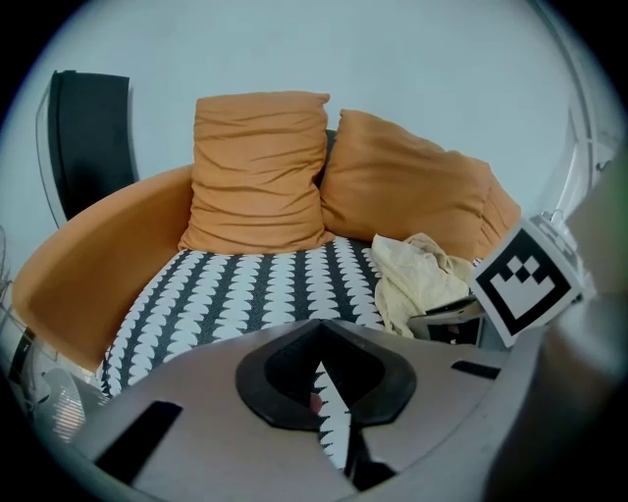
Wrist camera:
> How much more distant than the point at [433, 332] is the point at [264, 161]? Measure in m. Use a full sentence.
Subtracting the depth of the point at [433, 332] from that of the point at [264, 161] gives 0.145 meters.
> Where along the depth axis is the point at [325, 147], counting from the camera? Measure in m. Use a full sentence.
The depth of the point at [325, 147] is 0.352 meters.
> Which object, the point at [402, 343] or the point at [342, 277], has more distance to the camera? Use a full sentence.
Comparing the point at [402, 343] with the point at [342, 277], the object at greater depth is the point at [342, 277].
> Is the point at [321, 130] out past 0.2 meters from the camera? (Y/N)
Y
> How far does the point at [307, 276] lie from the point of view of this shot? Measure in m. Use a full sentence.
From where the picture was taken, the point at [307, 276] is about 0.263 meters away.
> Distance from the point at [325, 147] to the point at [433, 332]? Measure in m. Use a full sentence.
Measured in 3D, the distance from the point at [433, 332] to the point at [325, 147] is 0.444 meters.
